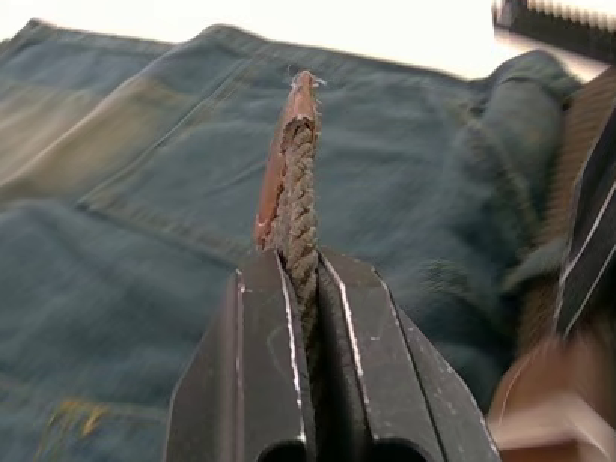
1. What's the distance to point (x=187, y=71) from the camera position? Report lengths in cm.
Its depth is about 36.1 cm.
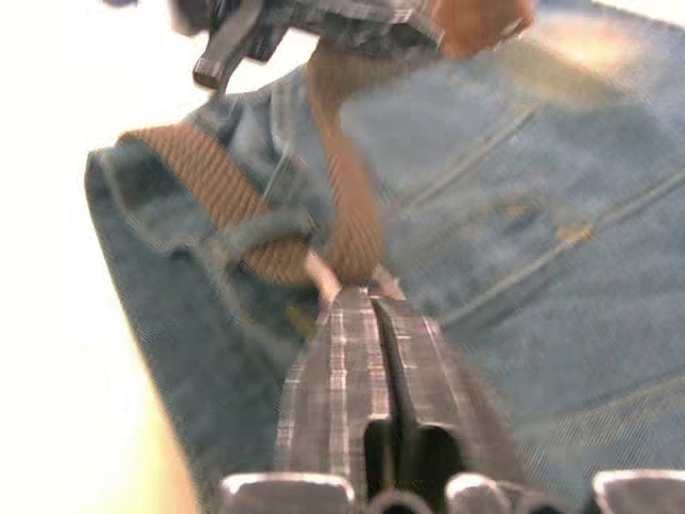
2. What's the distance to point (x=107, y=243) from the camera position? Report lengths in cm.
Its depth is about 19.8 cm.
